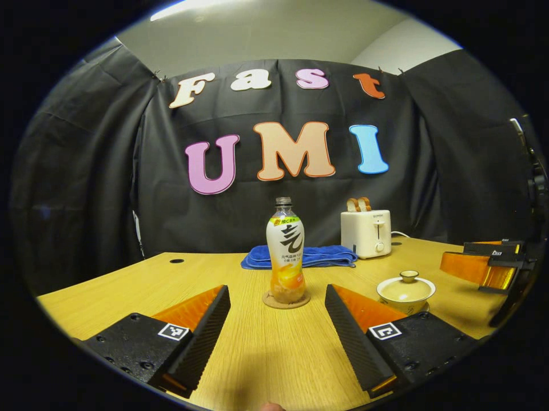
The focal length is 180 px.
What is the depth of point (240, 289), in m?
0.35
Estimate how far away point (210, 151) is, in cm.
78.1
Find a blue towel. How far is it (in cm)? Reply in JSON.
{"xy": [327, 256], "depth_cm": 49.8}
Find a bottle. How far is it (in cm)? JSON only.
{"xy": [285, 227], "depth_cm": 26.6}
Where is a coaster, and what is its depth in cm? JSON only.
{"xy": [269, 300], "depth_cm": 29.0}
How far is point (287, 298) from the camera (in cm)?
27.2
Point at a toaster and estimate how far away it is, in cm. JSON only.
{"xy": [366, 224], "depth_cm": 49.6}
